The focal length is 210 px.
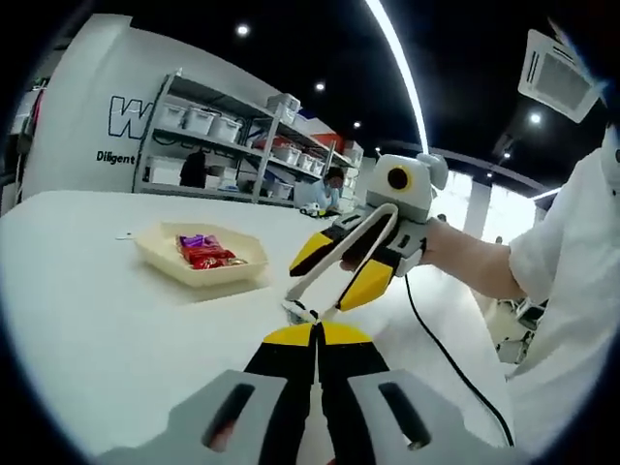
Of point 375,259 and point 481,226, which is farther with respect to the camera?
point 481,226

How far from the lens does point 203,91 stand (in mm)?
1669

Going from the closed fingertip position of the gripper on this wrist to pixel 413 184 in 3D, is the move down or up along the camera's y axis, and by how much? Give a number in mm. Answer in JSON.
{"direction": "up", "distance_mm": 98}

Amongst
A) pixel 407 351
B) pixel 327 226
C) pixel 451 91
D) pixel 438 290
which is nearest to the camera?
pixel 407 351

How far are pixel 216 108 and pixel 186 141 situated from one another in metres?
0.647

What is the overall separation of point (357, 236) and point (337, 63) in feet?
10.660

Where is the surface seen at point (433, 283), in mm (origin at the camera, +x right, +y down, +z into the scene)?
(316, 135, 467)

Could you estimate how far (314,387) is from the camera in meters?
0.123

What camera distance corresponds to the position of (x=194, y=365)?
109 mm

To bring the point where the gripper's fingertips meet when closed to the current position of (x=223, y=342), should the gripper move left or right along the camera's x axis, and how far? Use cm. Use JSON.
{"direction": "left", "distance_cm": 7.7}

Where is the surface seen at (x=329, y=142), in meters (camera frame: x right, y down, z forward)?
(0.347, -2.035, 4.330)

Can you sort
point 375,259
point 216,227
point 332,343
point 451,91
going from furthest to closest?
1. point 451,91
2. point 216,227
3. point 375,259
4. point 332,343

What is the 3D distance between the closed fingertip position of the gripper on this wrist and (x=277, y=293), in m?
0.151

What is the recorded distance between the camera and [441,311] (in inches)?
11.78

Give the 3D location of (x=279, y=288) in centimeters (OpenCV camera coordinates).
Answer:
(-5.0, 7.9, 28.2)

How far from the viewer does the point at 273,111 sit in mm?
2589

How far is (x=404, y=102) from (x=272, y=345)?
4005 millimetres

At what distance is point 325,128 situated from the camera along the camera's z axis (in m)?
4.263

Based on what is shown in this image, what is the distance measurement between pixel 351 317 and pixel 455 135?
4738mm

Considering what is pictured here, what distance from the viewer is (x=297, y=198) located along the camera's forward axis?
2.473 meters

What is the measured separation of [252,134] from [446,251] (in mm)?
3207

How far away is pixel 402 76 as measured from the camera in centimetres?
179.2

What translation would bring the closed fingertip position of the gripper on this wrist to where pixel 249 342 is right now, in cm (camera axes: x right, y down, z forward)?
(-5.6, 4.8, 3.4)

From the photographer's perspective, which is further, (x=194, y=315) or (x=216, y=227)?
(x=216, y=227)

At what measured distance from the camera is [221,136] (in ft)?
6.343

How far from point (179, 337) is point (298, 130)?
3.289m
